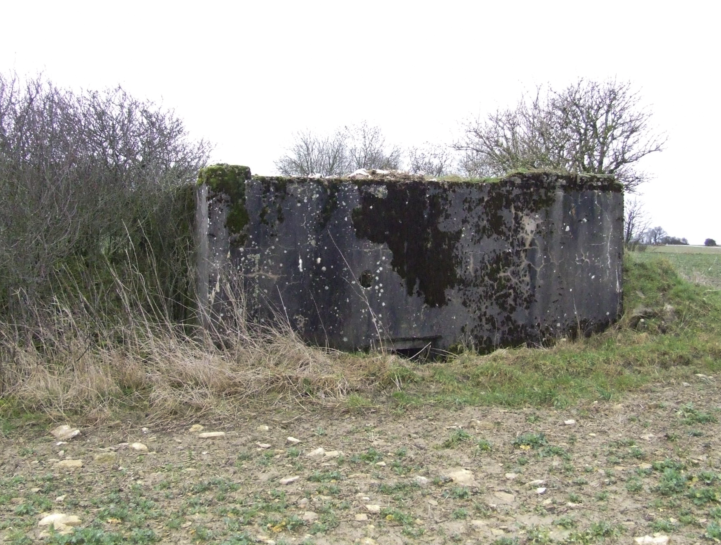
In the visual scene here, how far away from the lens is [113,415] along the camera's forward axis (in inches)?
167

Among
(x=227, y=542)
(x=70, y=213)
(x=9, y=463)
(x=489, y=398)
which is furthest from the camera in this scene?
(x=70, y=213)

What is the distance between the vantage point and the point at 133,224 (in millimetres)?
6203

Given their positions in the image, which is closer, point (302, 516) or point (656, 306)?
point (302, 516)

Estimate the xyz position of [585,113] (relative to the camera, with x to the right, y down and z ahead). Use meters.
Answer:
(5.06, -3.58, 14.23)

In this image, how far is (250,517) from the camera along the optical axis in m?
2.79

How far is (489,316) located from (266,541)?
13.0 feet

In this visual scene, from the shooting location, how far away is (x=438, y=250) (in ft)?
19.5

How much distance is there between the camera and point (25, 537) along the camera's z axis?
2609 millimetres

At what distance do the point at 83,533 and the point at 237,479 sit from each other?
0.83 m

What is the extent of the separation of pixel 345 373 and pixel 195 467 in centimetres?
168

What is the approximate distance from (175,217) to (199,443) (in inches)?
117

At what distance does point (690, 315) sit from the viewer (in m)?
7.12

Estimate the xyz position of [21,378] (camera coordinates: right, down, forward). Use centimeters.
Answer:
(-251, 78, 468)

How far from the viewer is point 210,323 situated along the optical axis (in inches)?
205

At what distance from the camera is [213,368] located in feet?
15.0

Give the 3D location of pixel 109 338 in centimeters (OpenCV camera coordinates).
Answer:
(-199, 52, 500)

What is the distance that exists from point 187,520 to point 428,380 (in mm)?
2610

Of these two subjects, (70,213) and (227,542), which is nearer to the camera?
(227,542)

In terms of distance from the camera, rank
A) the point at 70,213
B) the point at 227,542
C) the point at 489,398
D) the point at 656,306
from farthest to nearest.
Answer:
1. the point at 656,306
2. the point at 70,213
3. the point at 489,398
4. the point at 227,542

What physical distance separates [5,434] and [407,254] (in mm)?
3459

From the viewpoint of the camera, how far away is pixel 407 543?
2600 mm

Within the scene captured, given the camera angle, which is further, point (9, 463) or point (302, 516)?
point (9, 463)
